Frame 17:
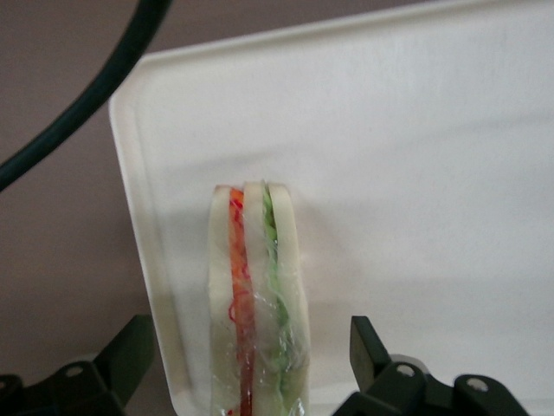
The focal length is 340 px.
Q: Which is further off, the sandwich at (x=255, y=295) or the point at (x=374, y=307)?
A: The point at (x=374, y=307)
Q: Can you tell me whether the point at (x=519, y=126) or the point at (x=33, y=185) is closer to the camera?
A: The point at (x=519, y=126)
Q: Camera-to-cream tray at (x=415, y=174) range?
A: Roughly 20.4 centimeters
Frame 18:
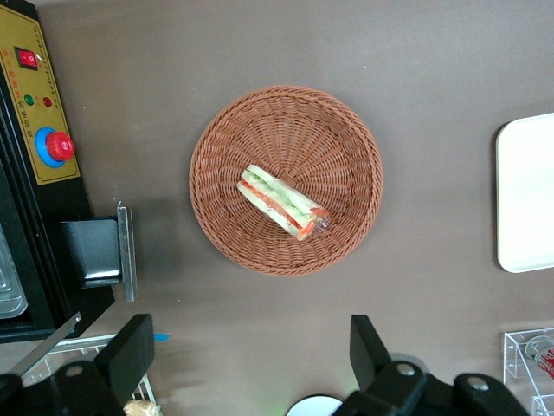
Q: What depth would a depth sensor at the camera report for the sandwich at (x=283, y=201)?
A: Roughly 47.5 centimeters
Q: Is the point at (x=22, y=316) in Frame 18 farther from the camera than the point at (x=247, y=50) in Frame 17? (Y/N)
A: Y
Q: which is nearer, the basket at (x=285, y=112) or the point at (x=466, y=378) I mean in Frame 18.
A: The point at (x=466, y=378)
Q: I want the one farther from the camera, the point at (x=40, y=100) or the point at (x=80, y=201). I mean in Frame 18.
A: The point at (x=80, y=201)
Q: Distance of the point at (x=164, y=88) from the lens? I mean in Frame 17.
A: Roughly 21.0 centimeters
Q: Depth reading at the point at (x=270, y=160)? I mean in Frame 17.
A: Roughly 21.2 centimeters
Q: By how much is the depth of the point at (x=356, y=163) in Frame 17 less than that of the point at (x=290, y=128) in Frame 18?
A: 31.9 centimeters
